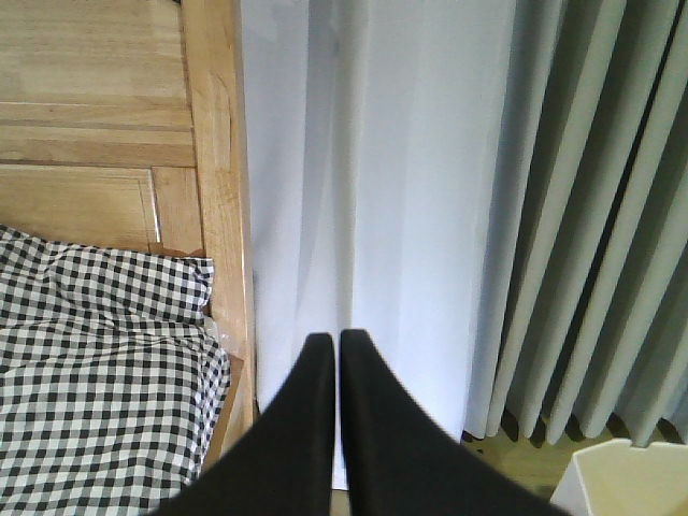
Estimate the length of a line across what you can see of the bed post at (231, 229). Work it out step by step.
Real size ≈ 7.0 cm
Edges: (203, 231), (249, 229)
Size in the image = sqrt((249 - 203)^2 + (231 - 229)^2) = 46 px
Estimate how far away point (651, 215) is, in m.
1.032
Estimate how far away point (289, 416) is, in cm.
8.2
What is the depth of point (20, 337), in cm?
68.1
